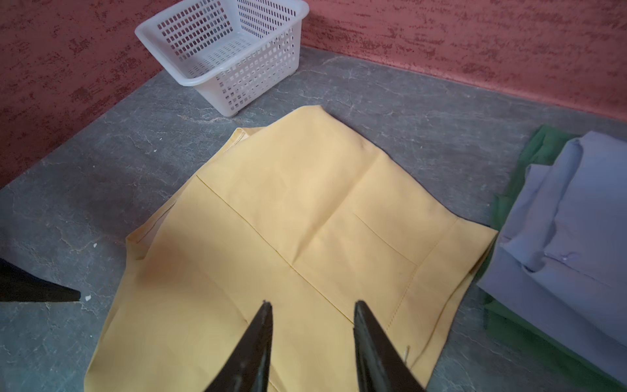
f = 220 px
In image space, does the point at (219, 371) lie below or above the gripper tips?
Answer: In the image, the point at (219, 371) is below the gripper tips.
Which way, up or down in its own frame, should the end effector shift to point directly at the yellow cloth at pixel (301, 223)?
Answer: Go down.
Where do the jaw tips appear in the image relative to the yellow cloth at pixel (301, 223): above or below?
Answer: In the image, the jaw tips are below the yellow cloth at pixel (301, 223).
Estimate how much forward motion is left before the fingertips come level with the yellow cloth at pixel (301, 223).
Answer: It's 18.3 cm.
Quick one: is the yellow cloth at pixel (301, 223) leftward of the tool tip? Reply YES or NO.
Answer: YES
